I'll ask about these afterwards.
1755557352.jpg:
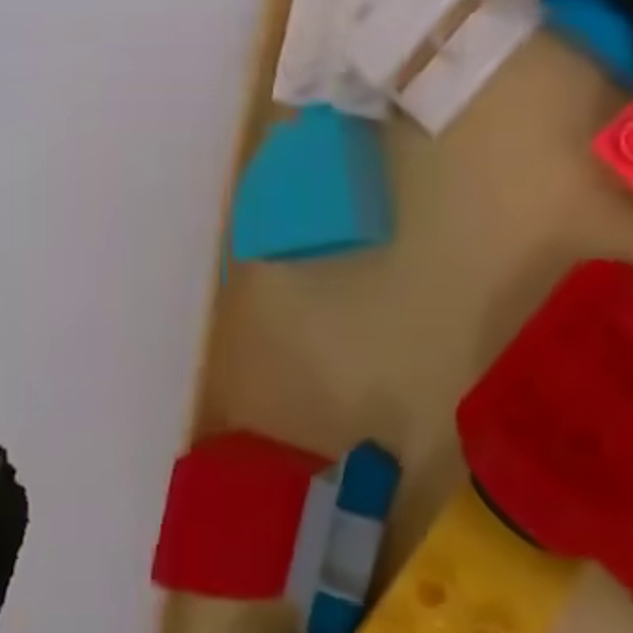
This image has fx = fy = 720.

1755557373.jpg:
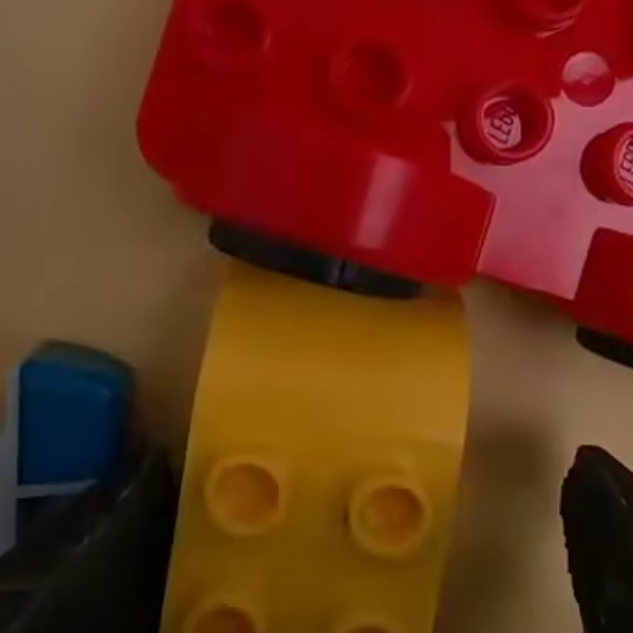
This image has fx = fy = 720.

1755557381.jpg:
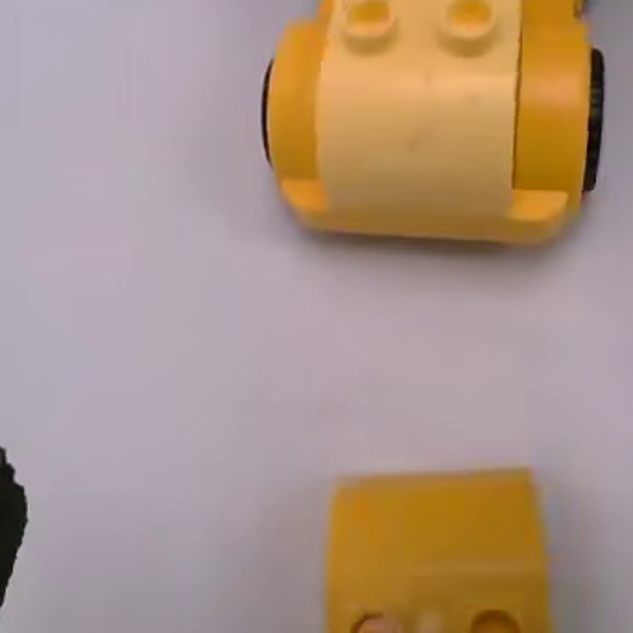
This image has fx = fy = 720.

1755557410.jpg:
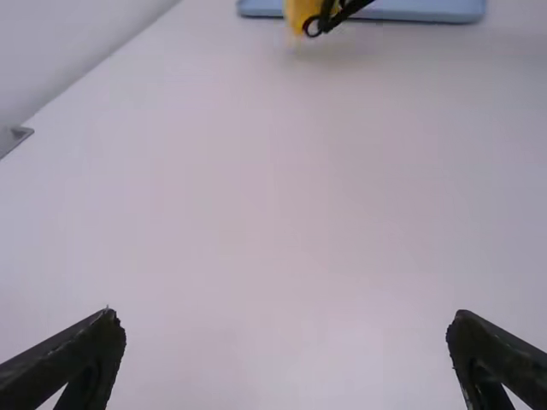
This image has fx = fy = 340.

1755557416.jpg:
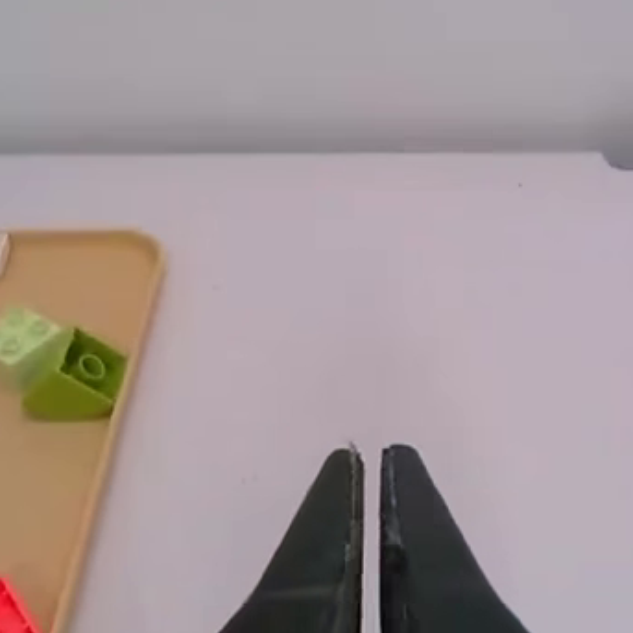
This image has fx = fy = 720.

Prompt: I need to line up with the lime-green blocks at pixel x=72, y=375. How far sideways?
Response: 13.3 cm left

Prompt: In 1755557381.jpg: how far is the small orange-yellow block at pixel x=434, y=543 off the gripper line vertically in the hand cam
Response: 1.3 cm down

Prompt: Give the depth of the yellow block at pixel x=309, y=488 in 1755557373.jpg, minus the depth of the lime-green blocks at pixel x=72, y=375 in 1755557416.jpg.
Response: -25.1 cm

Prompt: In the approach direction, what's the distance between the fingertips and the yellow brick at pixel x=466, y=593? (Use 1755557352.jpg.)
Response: about 4.0 cm

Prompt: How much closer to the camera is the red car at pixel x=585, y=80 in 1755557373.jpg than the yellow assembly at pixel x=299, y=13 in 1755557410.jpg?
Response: 30.7 cm

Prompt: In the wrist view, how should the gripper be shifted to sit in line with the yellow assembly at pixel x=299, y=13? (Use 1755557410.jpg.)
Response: 2.1 cm right and 10.7 cm up

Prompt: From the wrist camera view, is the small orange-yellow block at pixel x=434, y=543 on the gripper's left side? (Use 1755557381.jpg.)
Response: nope

